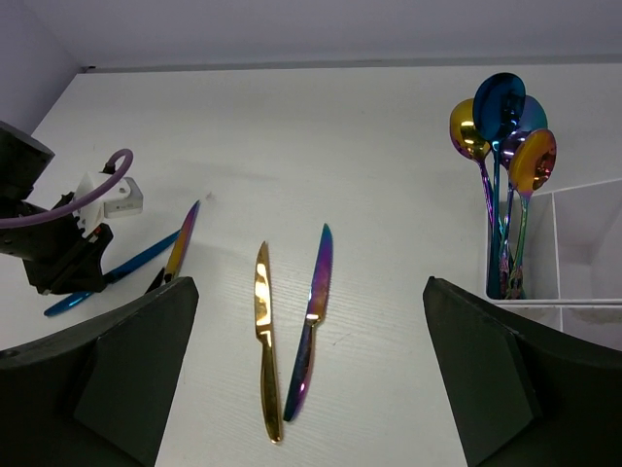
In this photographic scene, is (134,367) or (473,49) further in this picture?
(473,49)

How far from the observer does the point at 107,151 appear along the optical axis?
2.140 ft

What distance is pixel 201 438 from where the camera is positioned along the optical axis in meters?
0.376

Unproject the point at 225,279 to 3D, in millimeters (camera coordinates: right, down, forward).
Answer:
(-98, 57, 458)

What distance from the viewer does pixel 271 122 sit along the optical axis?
1.876 ft

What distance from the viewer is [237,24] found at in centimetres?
62.0

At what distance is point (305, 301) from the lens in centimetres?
41.7

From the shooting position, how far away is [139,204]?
0.429 meters

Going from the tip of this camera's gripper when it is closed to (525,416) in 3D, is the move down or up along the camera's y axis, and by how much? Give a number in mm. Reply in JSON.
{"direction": "down", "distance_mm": 17}

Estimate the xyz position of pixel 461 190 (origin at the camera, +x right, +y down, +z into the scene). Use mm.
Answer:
(173, -47, 430)

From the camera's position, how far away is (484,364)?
0.315ft

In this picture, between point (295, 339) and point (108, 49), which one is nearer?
point (295, 339)

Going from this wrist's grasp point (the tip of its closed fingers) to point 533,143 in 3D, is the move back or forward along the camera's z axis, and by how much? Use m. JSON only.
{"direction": "forward", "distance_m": 0.142}

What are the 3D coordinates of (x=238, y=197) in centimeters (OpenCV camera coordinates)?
(-9.3, -4.6, 51.7)

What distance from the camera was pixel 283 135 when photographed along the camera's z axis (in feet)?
1.809

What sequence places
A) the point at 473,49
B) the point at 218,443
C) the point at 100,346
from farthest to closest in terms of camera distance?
the point at 473,49
the point at 218,443
the point at 100,346

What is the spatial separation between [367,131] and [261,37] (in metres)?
0.269

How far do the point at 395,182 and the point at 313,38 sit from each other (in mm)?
295

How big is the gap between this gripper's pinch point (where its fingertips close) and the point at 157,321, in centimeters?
5.7

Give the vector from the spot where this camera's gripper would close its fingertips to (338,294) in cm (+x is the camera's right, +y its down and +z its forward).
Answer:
(3.3, 4.6, 26.2)

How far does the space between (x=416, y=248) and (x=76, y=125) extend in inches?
26.46

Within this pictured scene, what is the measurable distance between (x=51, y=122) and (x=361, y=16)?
0.629 metres

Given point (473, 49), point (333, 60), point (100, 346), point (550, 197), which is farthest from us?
point (333, 60)

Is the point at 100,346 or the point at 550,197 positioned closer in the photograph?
the point at 100,346

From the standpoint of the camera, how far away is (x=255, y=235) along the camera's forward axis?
0.479 meters

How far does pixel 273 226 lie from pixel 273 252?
0.121ft

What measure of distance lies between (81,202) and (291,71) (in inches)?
15.16
